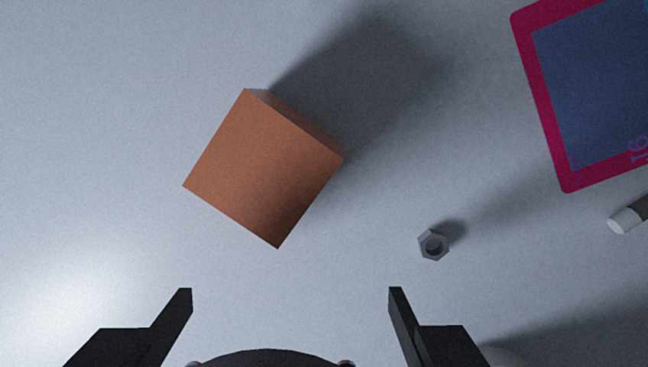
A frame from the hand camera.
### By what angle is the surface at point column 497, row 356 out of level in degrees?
90 degrees

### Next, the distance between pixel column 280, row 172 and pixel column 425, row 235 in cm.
8.2 cm

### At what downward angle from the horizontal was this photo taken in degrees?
76 degrees

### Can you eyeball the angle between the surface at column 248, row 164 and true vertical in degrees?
90 degrees

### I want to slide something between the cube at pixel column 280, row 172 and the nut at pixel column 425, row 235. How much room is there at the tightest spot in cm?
5.6 cm

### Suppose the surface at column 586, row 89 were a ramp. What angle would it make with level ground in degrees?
0 degrees

